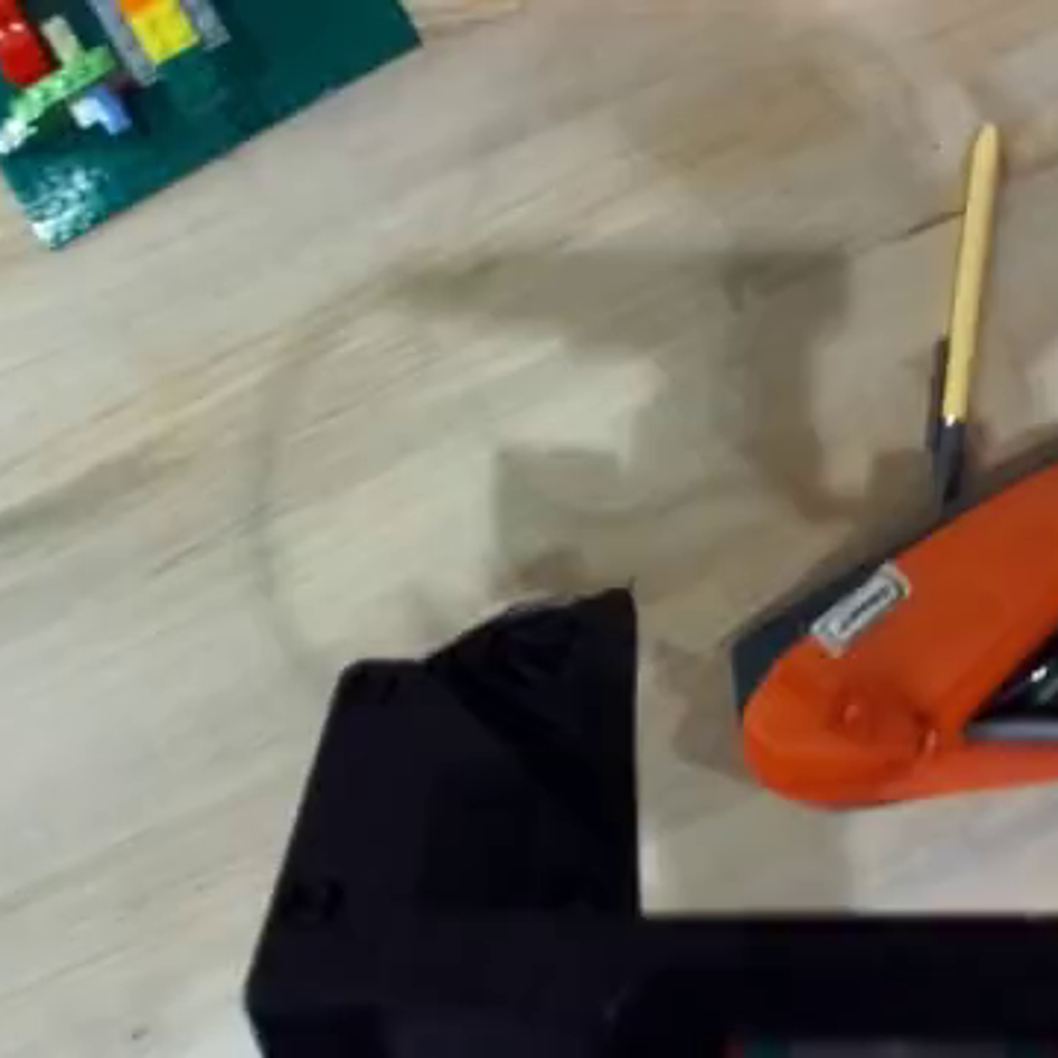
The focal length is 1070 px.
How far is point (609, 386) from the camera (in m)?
0.421
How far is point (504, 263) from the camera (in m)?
0.415
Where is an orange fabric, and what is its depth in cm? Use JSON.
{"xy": [856, 718], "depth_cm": 35.4}
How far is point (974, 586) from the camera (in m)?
0.361
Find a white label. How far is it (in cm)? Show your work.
Pixel: (880, 592)
Opposite edges: (823, 642), (899, 573)
Size in the image = sqrt((899 - 823)^2 + (642 - 573)^2) = 103 px
Actual size ≈ 3.7 cm
Depth = focal length * actual size / size in the image = 1070 * 3.7 / 103 = 38.4 cm
